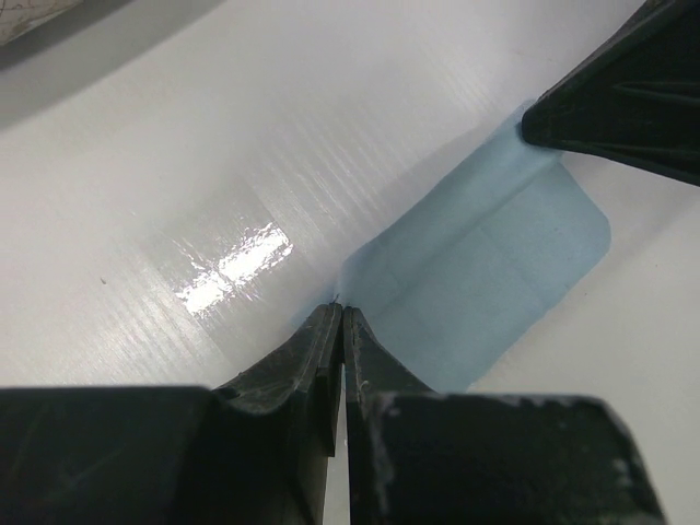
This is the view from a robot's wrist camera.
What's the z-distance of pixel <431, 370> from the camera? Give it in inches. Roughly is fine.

about 7 in

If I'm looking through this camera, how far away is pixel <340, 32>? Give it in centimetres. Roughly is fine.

about 18 cm

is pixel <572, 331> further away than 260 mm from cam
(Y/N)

N

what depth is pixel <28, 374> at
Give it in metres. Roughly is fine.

about 0.16 m

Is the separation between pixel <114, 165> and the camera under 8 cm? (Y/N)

N

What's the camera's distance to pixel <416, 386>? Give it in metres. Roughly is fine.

about 0.08 m

